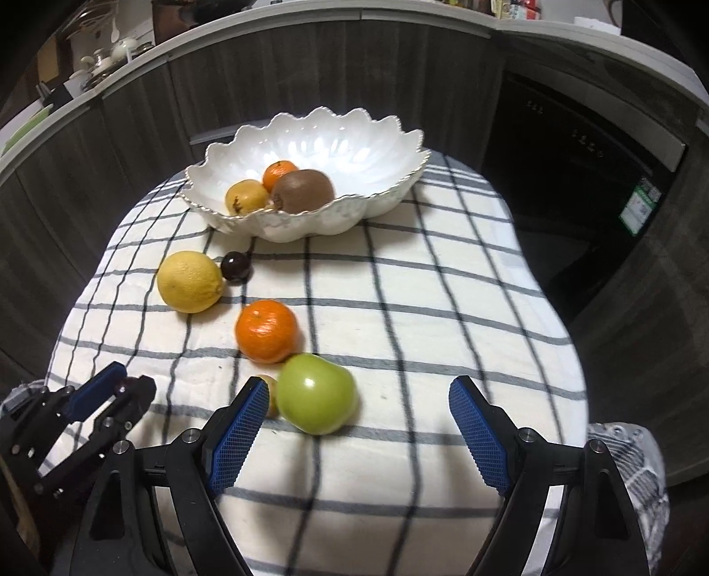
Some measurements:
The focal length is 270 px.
Input: Suppose the kiwi gets towed away from the lemon. Which side of the kiwi is at the back, right or left?
Output: Left
Input: If crop_x is updated from the green apple's center x to the lemon's center x, does the crop move toward the right or left?
Output: Left
Input: If a depth map placed the green apple at the distance where the kiwi really is, would the mapped distance for the green apple be too low or too high?
Output: Too high
